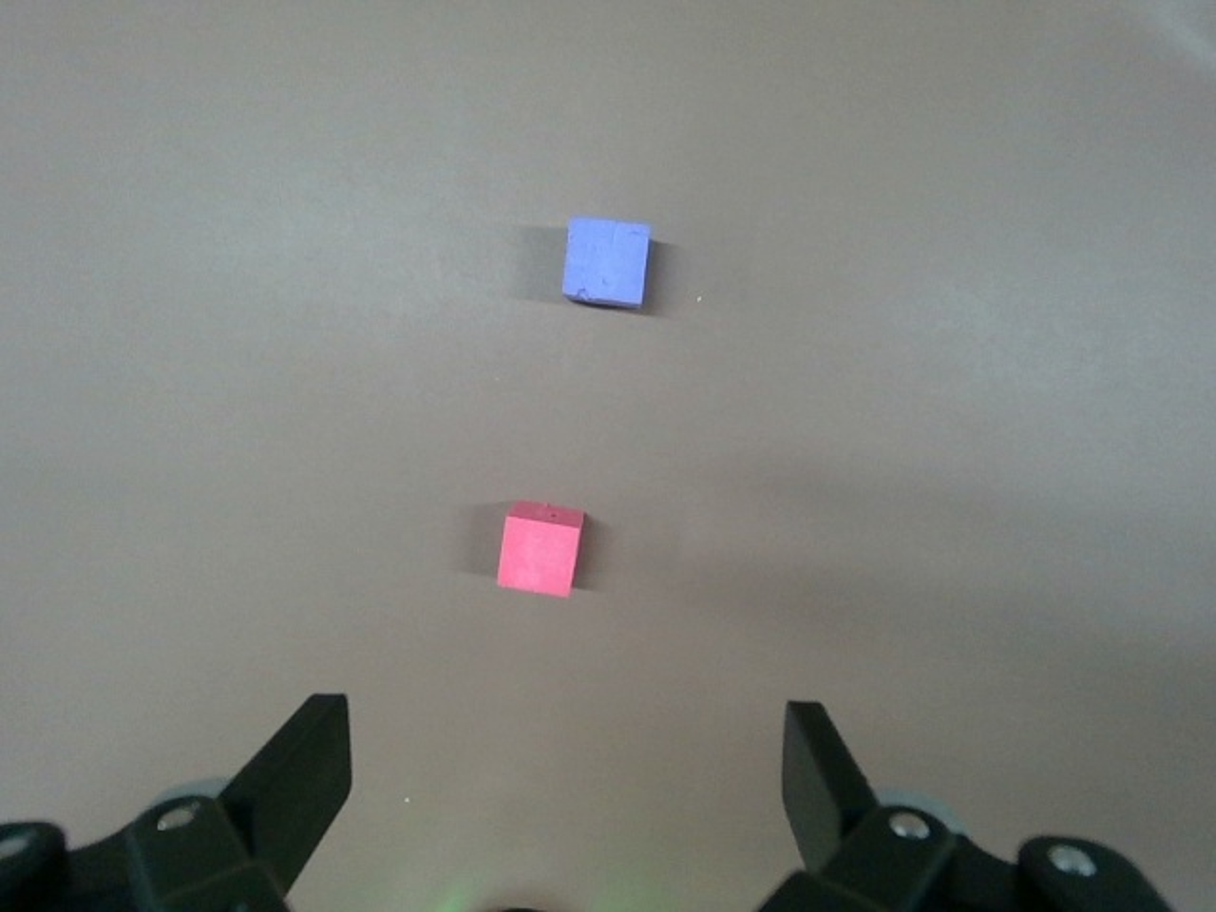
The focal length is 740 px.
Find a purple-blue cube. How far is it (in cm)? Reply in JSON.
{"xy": [605, 251], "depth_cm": 55.7}
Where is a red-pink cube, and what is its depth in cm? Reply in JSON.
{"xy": [542, 532], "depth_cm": 59.2}
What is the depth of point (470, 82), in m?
0.594
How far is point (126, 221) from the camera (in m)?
0.611
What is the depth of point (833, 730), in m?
0.134
